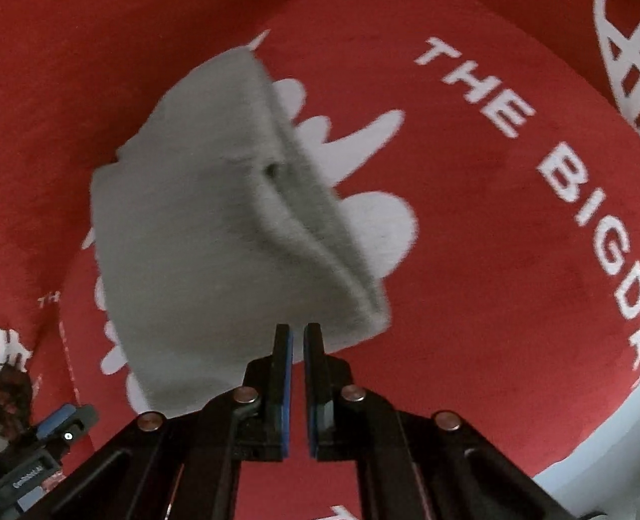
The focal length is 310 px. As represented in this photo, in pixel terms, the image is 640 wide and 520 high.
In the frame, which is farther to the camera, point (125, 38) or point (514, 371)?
point (125, 38)

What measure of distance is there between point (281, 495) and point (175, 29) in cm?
42.9

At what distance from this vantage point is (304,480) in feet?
0.603

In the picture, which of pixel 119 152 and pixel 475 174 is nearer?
pixel 475 174

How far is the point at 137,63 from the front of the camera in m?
0.222

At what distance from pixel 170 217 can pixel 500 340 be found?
22.5 centimetres

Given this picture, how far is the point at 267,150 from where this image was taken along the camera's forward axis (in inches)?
6.79

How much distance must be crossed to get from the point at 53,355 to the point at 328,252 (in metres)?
0.598

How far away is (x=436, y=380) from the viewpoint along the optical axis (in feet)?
0.528

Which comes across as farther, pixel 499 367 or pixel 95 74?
pixel 95 74

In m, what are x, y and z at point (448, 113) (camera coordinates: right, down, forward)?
(0.086, -0.094, 0.173)

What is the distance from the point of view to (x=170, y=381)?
0.612ft

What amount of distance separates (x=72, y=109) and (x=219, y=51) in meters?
0.173

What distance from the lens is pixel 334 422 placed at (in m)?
0.069

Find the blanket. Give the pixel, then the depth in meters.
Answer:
(502,290), 0.152 meters

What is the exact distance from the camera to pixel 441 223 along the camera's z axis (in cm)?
16.8

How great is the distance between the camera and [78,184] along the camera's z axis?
0.289 meters

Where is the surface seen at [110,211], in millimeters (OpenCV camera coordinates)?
(-197, -46, 239)
